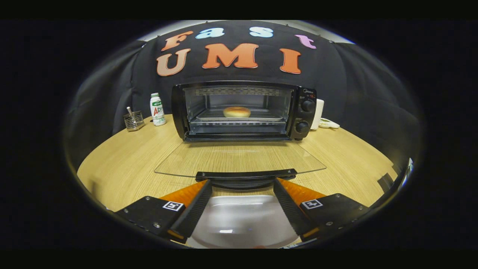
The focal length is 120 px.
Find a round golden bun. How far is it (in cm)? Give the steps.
Location: (236, 111)
Opposite edges: (223, 112), (250, 112)
Size in the image = 250 - 223 = 27 px
True size ~ 7.8 cm
Distance from the camera = focal length * true size / size in the image = 120 * 7.8 / 27 = 34.7 cm
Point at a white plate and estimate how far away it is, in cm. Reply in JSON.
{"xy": [242, 220], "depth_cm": 11.9}
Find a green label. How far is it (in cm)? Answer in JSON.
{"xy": [157, 109], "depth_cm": 44.1}
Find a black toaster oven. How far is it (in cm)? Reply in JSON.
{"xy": [302, 112], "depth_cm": 28.0}
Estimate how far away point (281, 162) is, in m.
0.26
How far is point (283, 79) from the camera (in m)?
0.75
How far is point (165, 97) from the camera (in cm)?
80.2
